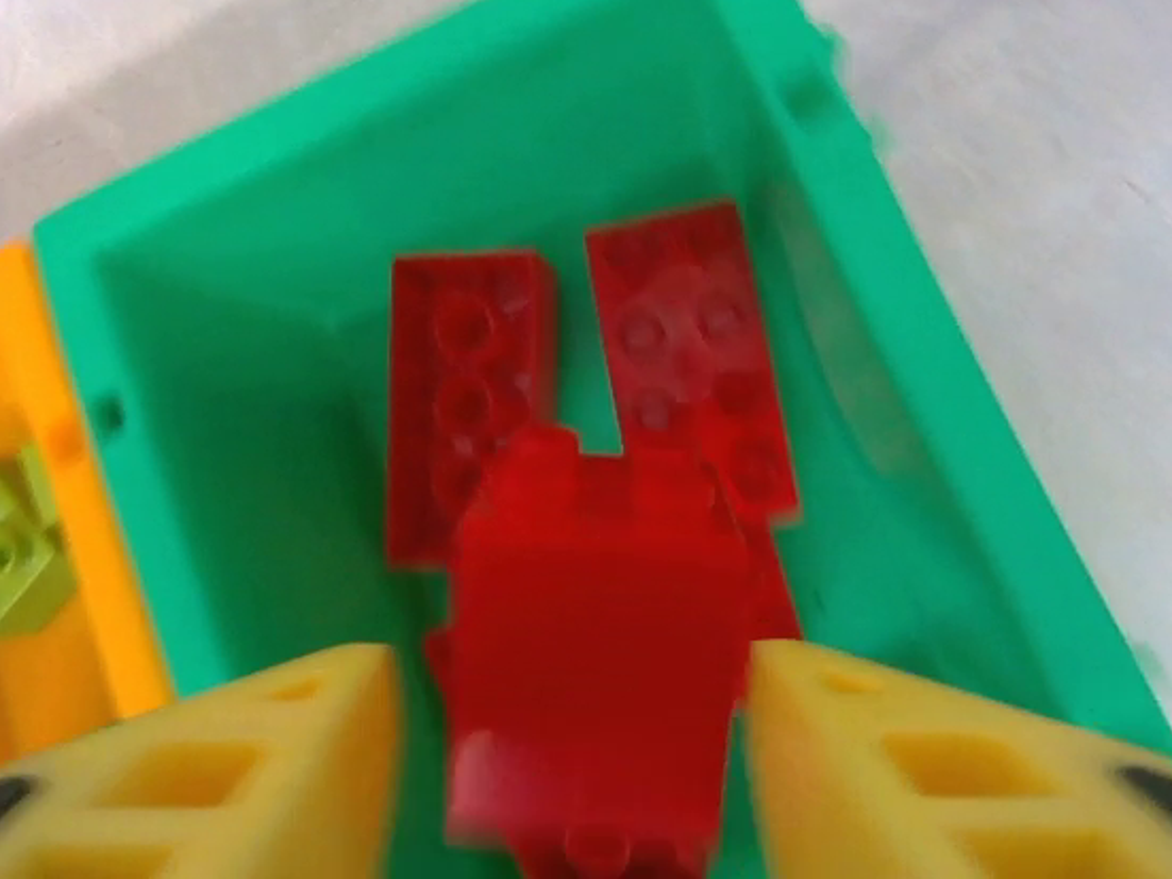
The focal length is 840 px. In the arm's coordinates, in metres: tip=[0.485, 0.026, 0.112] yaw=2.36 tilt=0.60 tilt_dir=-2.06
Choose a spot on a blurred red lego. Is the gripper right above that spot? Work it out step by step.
Blurred red lego: at (598, 645)
Spot straight below the gripper: (569, 686)
Error right in the image ~ 0.003 m
Error up in the image ~ 0.004 m
Image right, in the arm's axes = (cos(yaw), sin(yaw)) = (cos(2.36), sin(2.36)) = (-0.710, 0.704)
Image up, in the arm's axes = (-sin(yaw), cos(yaw)) = (-0.704, -0.710)
Move = error right * image right + error up * image up = 0.003 * (-0.710, 0.704) + 0.004 * (-0.704, -0.710) = (-0.005, -0.001) m
New position = tip + move = (0.485, 0.026) + (-0.005, -0.001) = (0.480, 0.025) m
Length of the move = sqrt((-0.005)**2 + (-0.001)**2) = 0.005 m
Lined up (within 0.02 m)? 0.005 < 0.02, so yes
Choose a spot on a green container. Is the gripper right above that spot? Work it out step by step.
Green container: at (522, 90)
Spot straight below the gripper: (569, 686)
Error right in the image ~ -0.011 m
Error up in the image ~ 0.082 m
Image right, in the arm's axes = (cos(yaw), sin(yaw)) = (cos(2.36), sin(2.36)) = (-0.710, 0.704)
Image up, in the arm's axes = (-sin(yaw), cos(yaw)) = (-0.704, -0.710)
Move = error right * image right + error up * image up = -0.011 * (-0.710, 0.704) + 0.082 * (-0.704, -0.710) = (-0.050, -0.066) m
New position = tip + move = (0.485, 0.026) + (-0.050, -0.066) = (0.435, -0.040) m
Length of the move = sqrt((-0.050)**2 + (-0.066)**2) = 0.083 m
Lined up (within 0.02 m)? 0.083 >= 0.02, so no
